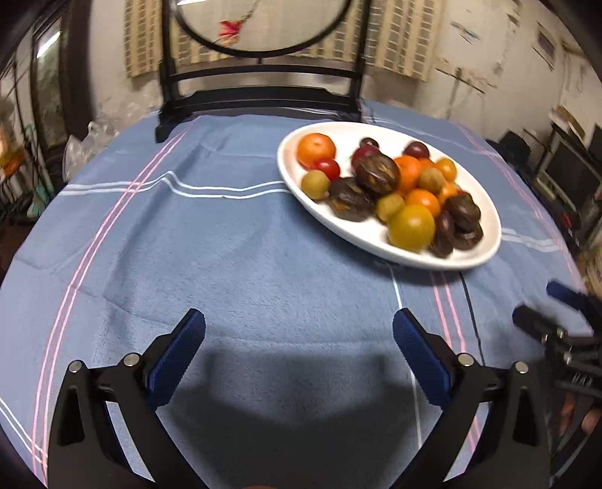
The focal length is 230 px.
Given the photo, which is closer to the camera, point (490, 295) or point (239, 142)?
point (490, 295)

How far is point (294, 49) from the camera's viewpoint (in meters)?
0.282

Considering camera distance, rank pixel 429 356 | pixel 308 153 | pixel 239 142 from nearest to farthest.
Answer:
1. pixel 429 356
2. pixel 308 153
3. pixel 239 142

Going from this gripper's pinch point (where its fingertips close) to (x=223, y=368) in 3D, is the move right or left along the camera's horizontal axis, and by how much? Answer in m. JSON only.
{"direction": "left", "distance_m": 0.044}

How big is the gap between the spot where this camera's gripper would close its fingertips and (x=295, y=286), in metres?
0.030

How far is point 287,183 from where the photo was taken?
0.176 m

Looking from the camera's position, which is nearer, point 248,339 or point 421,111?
point 248,339

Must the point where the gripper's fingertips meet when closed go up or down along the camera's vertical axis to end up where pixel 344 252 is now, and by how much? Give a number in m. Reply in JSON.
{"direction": "up", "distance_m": 0.031}

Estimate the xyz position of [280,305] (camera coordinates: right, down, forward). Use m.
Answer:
(-0.011, 0.038, 0.149)

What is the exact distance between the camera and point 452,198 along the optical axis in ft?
0.548

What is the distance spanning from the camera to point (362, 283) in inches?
6.45

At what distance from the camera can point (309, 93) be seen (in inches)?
13.53

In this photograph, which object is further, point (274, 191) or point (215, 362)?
point (274, 191)

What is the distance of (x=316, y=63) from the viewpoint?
0.782m

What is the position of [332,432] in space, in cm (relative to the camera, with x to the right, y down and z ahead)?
(1.9, 10.3, 9.7)

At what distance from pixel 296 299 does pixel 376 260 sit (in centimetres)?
7.3

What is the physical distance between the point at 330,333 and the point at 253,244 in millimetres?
90

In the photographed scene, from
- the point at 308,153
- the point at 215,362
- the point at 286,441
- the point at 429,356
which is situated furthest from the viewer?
the point at 308,153

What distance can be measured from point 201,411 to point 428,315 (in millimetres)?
166

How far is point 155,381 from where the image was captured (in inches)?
2.23

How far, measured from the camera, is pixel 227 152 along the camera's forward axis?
10.93 inches

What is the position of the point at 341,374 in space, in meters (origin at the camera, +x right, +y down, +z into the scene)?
(0.026, 0.076, 0.121)

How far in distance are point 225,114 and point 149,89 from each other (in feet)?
3.141

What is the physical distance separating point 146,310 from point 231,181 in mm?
157

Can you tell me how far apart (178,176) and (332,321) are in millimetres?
215

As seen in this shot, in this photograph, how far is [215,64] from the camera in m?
0.708

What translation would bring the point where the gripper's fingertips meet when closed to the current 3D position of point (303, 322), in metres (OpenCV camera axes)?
(0.004, 0.013, 0.012)
